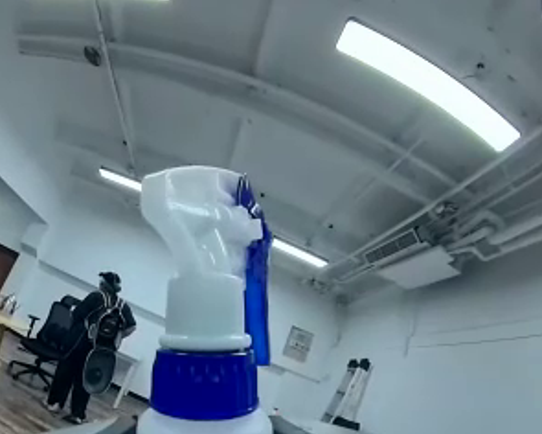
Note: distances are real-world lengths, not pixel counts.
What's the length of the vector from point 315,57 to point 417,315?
Looks like 2994 mm.
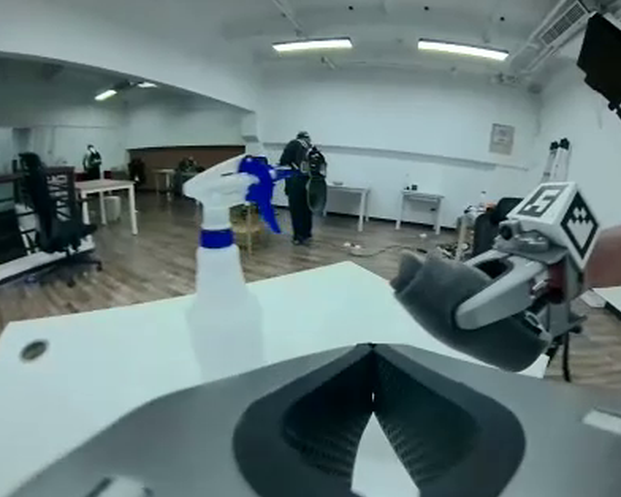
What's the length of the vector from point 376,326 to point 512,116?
Looks like 4700 mm.
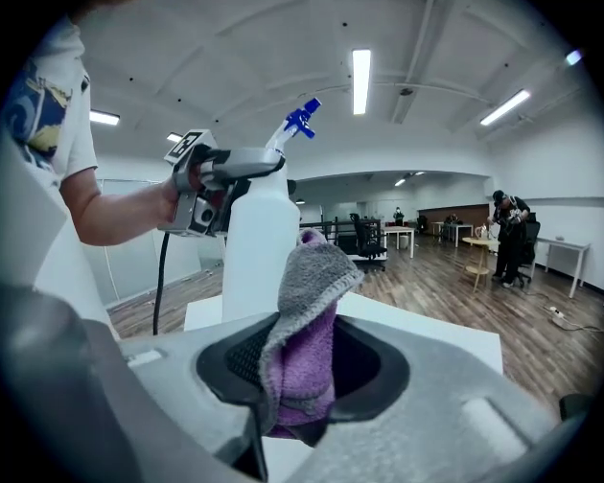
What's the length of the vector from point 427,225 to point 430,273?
Looks like 4762 mm.
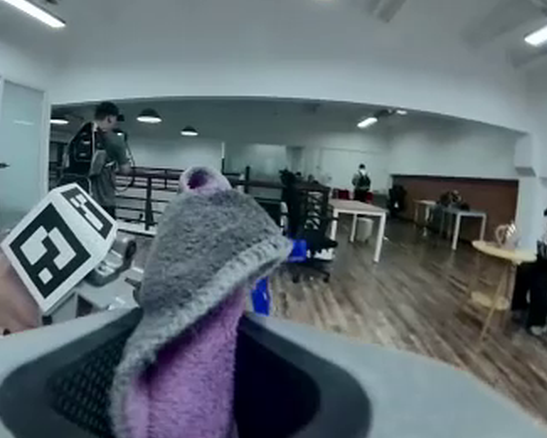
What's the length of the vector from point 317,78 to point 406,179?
Looks like 4922 mm.
